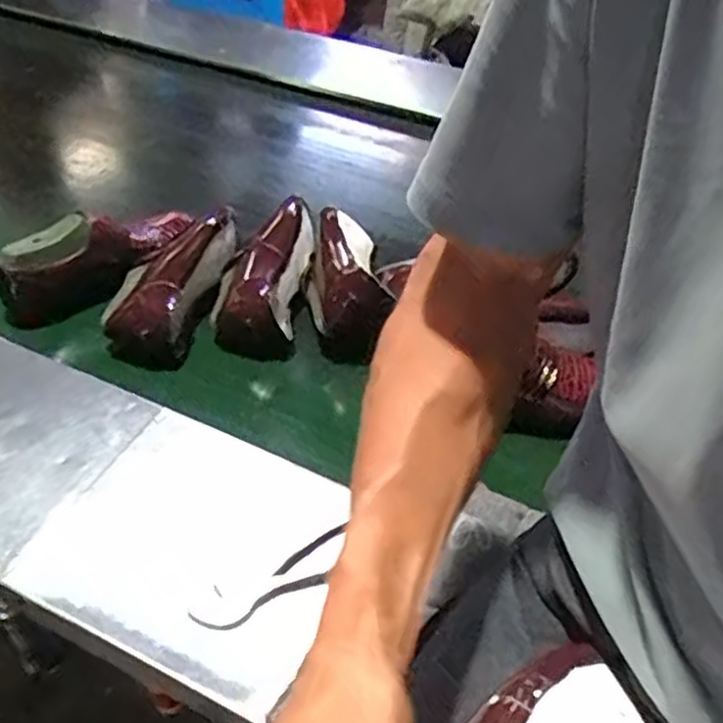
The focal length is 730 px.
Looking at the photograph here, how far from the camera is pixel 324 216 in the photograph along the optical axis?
0.947 meters

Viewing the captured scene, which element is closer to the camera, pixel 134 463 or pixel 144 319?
pixel 134 463

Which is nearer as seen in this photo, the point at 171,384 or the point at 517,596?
the point at 517,596

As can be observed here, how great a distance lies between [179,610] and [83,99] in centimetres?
126.4

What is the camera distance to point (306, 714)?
295 mm

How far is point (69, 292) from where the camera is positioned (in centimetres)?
88.8

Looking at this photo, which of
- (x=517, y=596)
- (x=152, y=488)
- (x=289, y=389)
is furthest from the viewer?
(x=289, y=389)

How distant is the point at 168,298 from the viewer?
0.832 m

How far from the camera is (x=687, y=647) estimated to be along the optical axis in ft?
1.078

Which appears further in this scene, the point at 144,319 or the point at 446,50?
the point at 446,50

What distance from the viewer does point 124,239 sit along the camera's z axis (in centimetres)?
91.3

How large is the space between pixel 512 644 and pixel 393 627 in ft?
0.355

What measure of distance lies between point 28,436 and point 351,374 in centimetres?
34.2

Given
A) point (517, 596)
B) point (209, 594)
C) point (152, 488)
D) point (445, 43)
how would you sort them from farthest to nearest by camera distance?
point (445, 43) > point (152, 488) > point (209, 594) > point (517, 596)

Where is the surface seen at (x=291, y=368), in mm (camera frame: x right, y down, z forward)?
(-82, 9, 854)

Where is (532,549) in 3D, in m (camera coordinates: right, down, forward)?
(0.104, 0.115, 0.447)

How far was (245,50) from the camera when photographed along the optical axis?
4.766 feet

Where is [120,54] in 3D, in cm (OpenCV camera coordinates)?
(-53.2, -67.6, 161.1)

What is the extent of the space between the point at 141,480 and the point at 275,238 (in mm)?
367

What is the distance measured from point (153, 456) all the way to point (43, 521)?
0.112 metres

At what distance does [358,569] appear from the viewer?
1.123 ft

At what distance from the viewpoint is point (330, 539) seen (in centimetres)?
64.5

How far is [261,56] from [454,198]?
4.153ft
